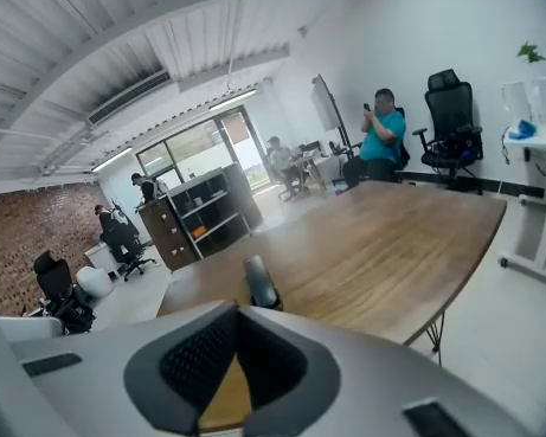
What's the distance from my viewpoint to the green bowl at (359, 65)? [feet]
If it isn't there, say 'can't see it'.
can't see it
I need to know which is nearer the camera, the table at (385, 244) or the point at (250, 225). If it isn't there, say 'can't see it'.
The table at (385, 244), I think.
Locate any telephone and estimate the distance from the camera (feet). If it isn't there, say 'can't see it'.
(261, 282), 1.1 feet
